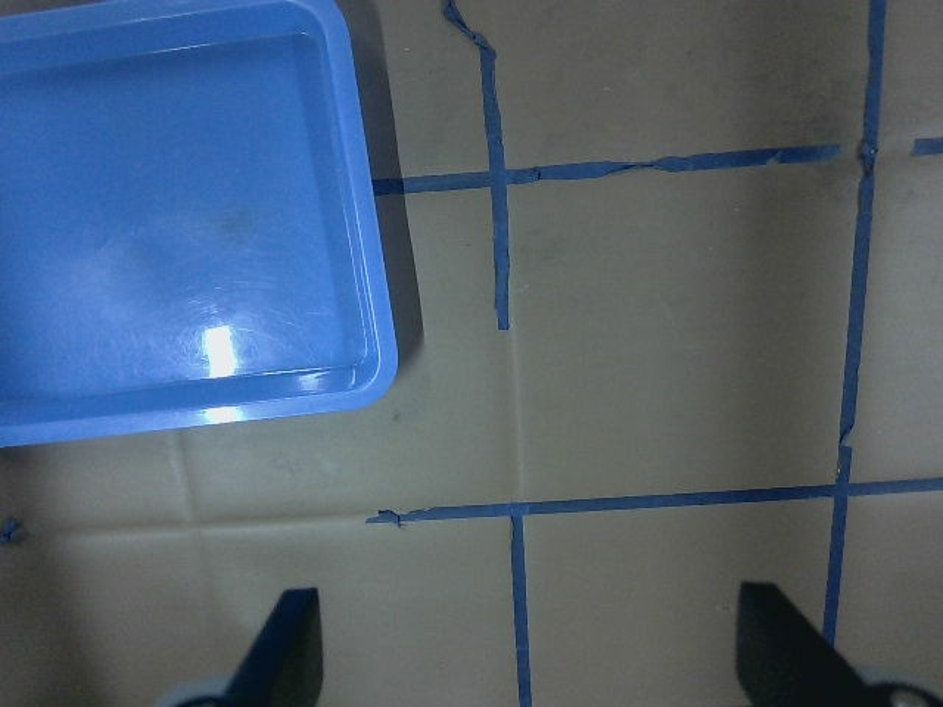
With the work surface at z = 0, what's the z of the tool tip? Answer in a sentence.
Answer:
I'd estimate 321 mm.
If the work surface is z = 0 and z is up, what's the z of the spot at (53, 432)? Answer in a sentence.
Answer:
Its height is 26 mm.
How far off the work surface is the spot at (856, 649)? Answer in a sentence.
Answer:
Its height is 0 mm.
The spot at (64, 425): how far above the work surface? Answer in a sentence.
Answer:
Its height is 25 mm.
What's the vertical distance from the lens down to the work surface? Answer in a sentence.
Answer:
The camera is at 460 mm.
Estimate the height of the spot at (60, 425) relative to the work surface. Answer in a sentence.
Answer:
Its height is 25 mm.
